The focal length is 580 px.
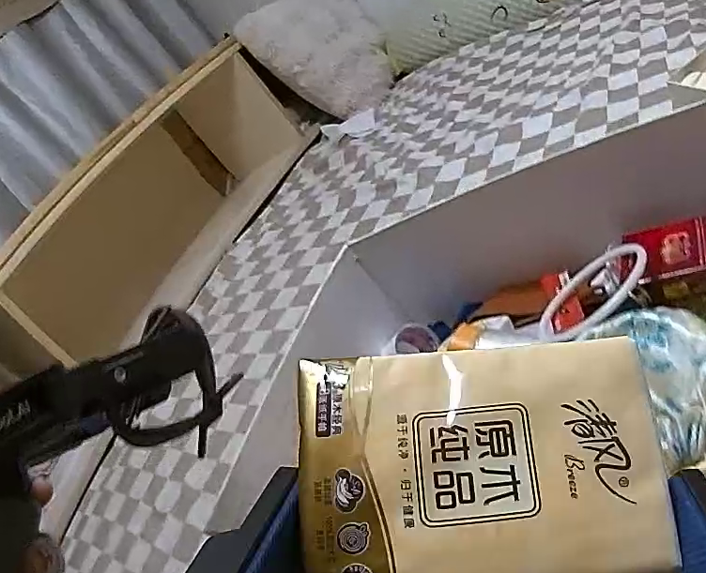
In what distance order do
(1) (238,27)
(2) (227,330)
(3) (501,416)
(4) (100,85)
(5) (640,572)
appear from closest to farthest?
(5) (640,572) < (3) (501,416) < (2) (227,330) < (1) (238,27) < (4) (100,85)

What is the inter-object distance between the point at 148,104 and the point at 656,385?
94.6 cm

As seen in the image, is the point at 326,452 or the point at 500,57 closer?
the point at 326,452

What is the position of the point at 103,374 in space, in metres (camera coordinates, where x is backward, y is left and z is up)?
(-0.191, 0.090, -0.029)

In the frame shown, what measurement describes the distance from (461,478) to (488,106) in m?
0.817

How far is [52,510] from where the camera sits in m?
0.712

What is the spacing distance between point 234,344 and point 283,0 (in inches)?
30.81

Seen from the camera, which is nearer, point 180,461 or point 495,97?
point 180,461

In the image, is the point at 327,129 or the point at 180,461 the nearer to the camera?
the point at 180,461

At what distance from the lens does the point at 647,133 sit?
31.5 centimetres

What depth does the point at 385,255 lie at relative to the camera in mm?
467

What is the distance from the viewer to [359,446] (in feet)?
0.341

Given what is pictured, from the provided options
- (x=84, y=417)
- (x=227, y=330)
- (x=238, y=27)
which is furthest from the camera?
(x=238, y=27)

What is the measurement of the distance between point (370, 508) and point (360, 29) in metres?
1.234

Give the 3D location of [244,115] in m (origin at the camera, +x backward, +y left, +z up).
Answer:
(-1.221, 0.249, 0.369)

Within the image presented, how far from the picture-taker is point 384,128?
3.368 ft

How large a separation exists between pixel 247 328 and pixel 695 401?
0.608 metres

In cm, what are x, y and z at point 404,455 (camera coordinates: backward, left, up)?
(-10.2, -0.9, -3.0)

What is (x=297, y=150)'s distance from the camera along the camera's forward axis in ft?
3.908

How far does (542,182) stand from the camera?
0.370 m

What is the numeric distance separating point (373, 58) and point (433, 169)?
1.787 feet

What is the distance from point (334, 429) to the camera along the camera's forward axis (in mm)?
107

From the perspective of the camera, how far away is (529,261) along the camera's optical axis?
414 millimetres
